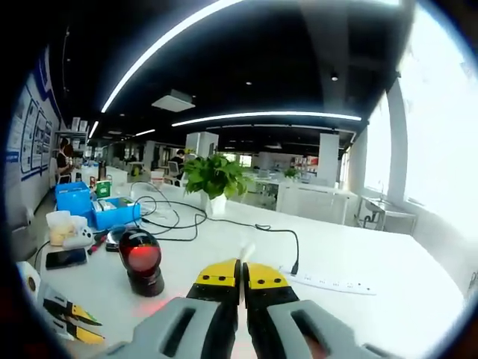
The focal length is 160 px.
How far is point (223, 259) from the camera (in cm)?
42.1
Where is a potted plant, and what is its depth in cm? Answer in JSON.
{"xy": [216, 177], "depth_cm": 72.9}
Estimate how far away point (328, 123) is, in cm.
406.1
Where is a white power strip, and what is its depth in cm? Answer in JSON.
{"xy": [346, 287], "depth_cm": 28.8}
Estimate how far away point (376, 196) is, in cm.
210.4
